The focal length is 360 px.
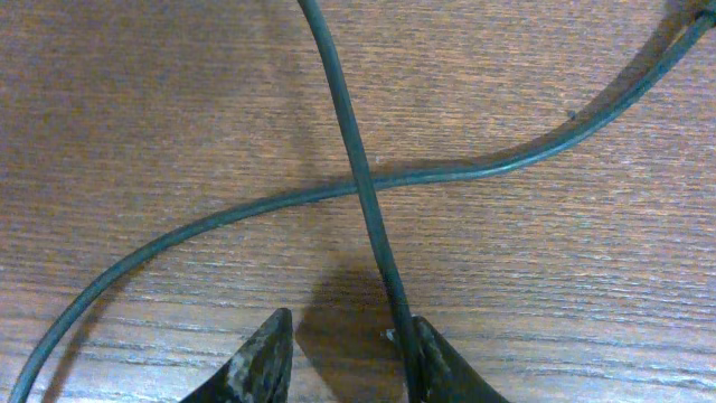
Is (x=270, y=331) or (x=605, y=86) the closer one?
(x=270, y=331)

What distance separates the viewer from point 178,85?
11.9 centimetres

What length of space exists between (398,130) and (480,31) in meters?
0.04

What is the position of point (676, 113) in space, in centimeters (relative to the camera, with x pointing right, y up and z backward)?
(9.3, 2.5, -10.4)

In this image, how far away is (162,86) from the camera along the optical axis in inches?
4.71

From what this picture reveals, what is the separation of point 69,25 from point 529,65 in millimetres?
157

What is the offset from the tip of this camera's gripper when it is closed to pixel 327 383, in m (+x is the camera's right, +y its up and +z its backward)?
(-0.007, -0.015, -0.004)

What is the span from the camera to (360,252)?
0.10 m

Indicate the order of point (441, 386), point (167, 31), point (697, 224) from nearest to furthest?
point (441, 386) → point (697, 224) → point (167, 31)

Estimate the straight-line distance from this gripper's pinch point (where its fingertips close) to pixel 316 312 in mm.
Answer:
14

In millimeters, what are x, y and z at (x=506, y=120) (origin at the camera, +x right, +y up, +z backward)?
(45, 24, -108)

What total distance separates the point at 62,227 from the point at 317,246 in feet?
0.27

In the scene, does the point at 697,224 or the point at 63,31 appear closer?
the point at 697,224

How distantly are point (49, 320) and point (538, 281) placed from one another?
0.14 m

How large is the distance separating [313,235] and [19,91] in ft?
0.38

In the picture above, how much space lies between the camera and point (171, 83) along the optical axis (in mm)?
119

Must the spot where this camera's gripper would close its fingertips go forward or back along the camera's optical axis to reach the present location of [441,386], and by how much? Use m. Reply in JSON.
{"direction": "back", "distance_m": 0.030}

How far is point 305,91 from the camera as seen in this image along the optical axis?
115mm

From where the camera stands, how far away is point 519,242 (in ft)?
0.33

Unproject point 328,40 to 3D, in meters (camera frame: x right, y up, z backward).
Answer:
(-0.008, 0.051, -0.115)

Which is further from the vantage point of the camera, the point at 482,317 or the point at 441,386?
the point at 482,317

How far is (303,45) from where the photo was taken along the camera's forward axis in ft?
0.39

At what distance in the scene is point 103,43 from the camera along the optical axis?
125 millimetres

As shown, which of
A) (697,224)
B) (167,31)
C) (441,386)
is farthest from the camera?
(167,31)

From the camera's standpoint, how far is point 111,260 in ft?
0.36

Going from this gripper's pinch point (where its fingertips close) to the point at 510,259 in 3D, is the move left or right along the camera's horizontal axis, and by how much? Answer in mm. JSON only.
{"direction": "right", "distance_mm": 44}

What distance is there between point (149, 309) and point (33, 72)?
0.09 metres
